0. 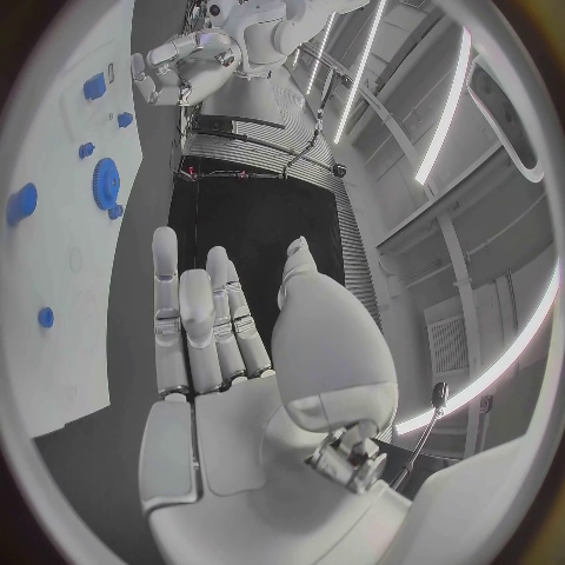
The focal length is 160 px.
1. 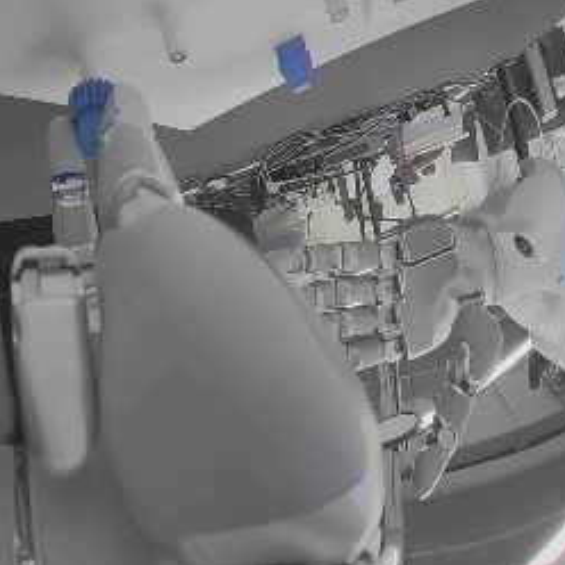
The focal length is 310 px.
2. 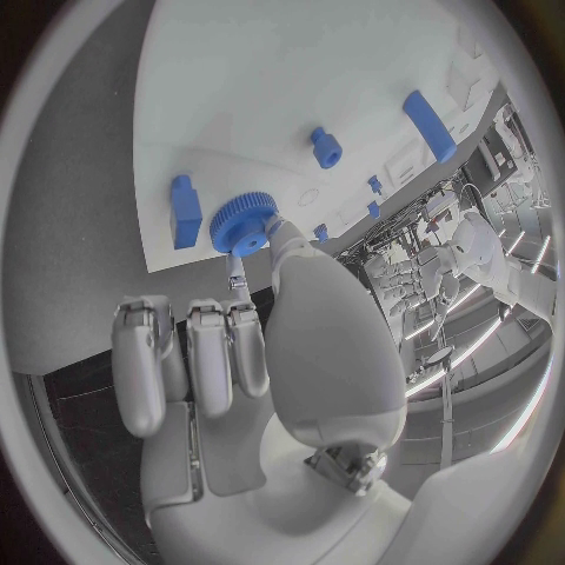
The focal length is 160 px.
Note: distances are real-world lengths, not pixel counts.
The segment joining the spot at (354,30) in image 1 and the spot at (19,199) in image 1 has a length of 0.36 meters.
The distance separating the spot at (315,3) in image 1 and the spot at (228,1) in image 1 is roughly 0.05 meters.
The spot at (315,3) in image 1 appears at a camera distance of 0.14 meters.
